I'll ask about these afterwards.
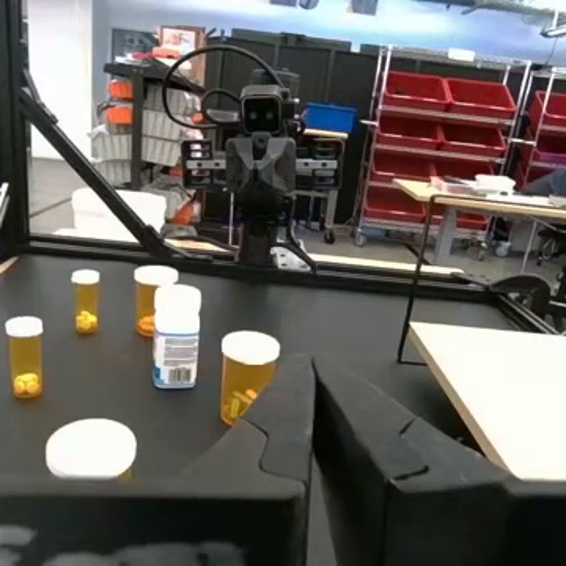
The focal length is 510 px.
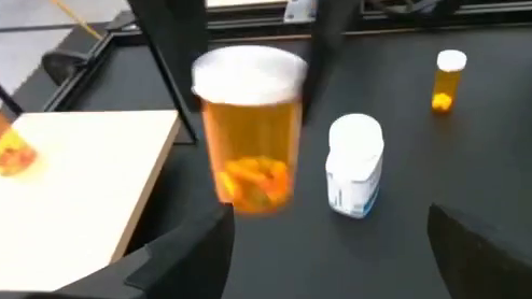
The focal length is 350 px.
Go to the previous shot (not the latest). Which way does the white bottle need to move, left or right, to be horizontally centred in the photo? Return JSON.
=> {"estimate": "right"}
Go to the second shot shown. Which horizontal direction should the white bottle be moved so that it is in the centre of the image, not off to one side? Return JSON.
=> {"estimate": "left"}
